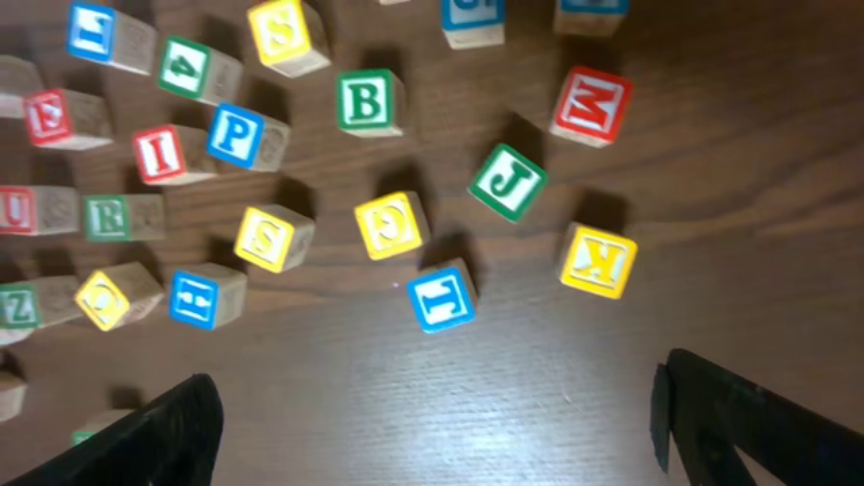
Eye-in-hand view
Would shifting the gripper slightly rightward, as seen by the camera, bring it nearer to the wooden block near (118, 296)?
no

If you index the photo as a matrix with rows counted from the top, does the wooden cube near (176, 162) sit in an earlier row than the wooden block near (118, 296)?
yes

